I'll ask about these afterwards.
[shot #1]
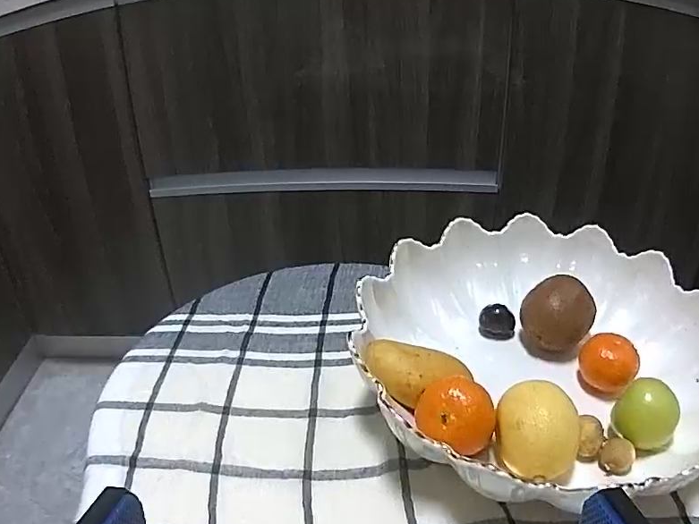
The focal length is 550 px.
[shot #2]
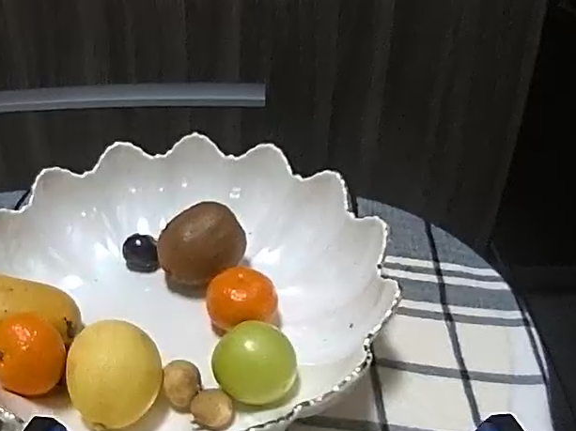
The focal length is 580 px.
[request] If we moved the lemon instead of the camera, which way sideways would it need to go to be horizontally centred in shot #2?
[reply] Right.
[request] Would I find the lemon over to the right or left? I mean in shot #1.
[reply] Right.
